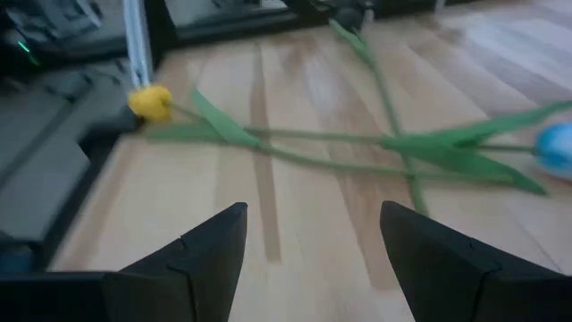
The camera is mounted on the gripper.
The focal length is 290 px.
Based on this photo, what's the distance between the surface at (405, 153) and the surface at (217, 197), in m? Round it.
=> 0.14 metres
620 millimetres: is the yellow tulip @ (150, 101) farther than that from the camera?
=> No
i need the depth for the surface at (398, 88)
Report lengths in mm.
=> 279 millimetres
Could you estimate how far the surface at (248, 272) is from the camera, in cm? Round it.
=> 16 centimetres
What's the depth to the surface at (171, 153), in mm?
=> 247 millimetres
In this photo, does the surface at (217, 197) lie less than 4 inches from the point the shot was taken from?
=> No
